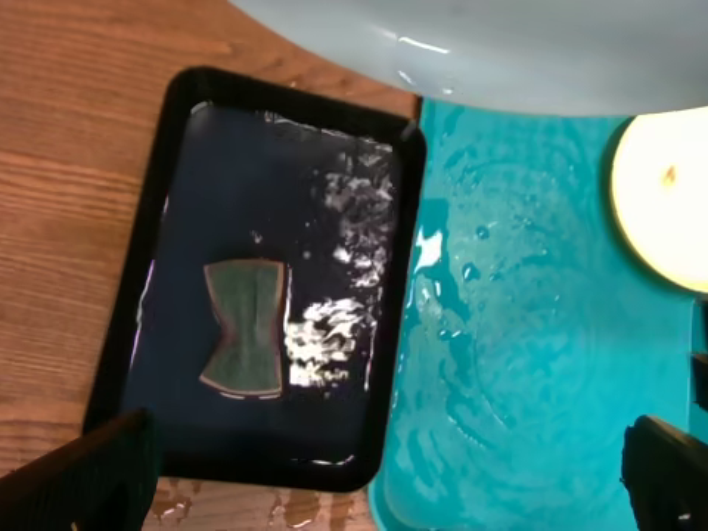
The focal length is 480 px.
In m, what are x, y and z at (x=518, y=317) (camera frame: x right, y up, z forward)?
(0.136, -0.043, 0.387)

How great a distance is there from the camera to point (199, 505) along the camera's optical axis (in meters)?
0.336

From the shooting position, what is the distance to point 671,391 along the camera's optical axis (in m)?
0.400

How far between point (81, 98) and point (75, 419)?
0.735 feet

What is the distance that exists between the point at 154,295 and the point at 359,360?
0.152 m

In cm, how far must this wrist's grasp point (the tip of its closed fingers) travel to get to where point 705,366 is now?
8.1

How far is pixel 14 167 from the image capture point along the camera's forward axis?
1.132ft

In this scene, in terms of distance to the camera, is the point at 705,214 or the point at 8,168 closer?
the point at 8,168

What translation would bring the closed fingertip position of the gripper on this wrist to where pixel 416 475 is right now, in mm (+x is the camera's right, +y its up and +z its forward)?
(40, -125, 263)

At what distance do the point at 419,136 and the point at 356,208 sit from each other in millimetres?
74

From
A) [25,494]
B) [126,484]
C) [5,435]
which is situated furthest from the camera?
[5,435]

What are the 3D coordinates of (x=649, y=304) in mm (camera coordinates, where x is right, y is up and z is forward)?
(266, -35, 409)

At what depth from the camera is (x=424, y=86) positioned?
0.509 feet

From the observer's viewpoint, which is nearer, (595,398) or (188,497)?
(188,497)

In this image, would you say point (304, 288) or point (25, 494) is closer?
point (25, 494)

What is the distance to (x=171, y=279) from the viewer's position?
1.144ft

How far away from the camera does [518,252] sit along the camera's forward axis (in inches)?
15.55

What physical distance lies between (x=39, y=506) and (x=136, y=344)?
29.3 cm

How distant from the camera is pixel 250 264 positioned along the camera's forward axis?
34.6cm

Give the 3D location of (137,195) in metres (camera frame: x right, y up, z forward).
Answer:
(-0.154, 0.050, 0.356)

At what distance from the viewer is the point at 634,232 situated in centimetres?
40.6

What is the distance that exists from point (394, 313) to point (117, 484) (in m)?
0.278

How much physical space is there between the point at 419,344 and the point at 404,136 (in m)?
0.163

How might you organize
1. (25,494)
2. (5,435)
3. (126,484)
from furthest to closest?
(5,435) → (126,484) → (25,494)

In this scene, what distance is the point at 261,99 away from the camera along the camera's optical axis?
0.359m

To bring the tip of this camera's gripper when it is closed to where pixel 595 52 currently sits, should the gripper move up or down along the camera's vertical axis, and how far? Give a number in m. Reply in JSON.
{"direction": "up", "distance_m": 0.098}

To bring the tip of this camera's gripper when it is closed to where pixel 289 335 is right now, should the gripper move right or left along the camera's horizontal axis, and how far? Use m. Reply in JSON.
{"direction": "left", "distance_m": 0.053}
